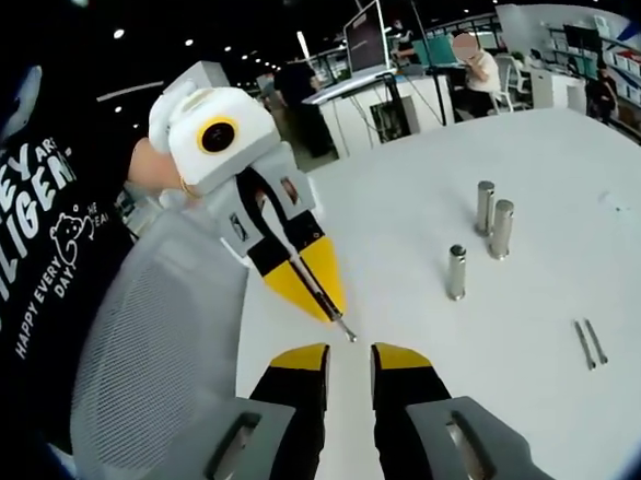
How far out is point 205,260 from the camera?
0.343 meters

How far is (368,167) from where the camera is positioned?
1.533 ft

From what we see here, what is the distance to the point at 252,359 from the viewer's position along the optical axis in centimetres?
23.2

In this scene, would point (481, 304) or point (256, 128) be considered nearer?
point (256, 128)

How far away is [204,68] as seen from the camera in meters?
2.730

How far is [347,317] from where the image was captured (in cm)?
22.9

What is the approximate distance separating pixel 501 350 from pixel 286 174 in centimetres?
22.4

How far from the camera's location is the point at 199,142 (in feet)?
0.383

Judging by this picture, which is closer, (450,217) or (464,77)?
(450,217)

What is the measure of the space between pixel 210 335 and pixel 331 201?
305 mm

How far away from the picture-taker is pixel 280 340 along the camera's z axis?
23.9cm

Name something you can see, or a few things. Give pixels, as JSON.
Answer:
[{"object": "thin cotter pin", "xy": [350, 334]}]

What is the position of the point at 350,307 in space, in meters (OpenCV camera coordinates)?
(0.031, 0.072, 0.237)

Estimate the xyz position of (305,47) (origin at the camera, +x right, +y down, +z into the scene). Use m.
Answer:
(-0.373, -3.748, 3.378)

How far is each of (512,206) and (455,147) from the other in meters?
0.320

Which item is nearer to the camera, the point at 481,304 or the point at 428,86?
the point at 481,304

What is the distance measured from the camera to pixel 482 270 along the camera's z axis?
19.7cm

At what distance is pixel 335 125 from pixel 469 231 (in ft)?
6.093
